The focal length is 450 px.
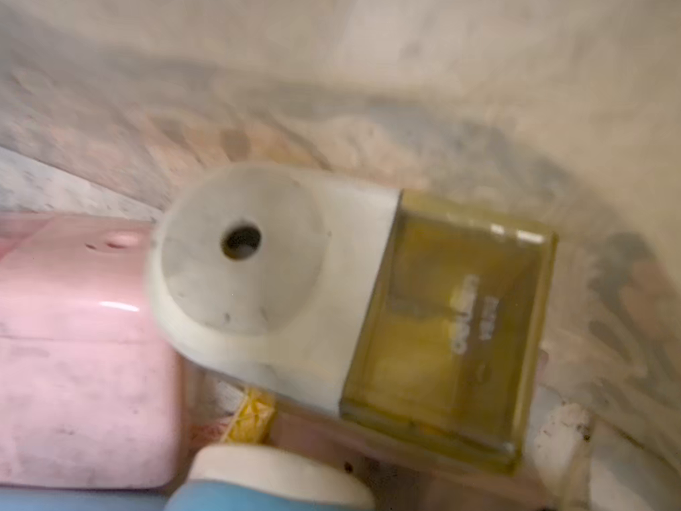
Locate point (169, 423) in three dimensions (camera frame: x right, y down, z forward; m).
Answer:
(-0.048, 0.044, 0.120)

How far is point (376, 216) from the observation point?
0.341ft

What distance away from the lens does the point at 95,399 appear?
0.375ft

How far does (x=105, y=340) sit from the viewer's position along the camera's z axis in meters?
0.111

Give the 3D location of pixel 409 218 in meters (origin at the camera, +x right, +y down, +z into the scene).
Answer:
(0.015, -0.007, 0.104)

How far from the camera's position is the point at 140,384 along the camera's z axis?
0.115 metres

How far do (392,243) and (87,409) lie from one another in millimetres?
90

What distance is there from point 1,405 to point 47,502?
0.088ft

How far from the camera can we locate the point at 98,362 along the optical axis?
4.40 inches

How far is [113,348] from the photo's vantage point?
4.38 inches

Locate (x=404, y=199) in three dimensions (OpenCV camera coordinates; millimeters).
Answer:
(14, -12, 105)

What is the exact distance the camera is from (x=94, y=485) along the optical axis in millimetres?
120

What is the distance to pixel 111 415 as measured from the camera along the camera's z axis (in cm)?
11.6

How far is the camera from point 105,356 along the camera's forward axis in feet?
0.366
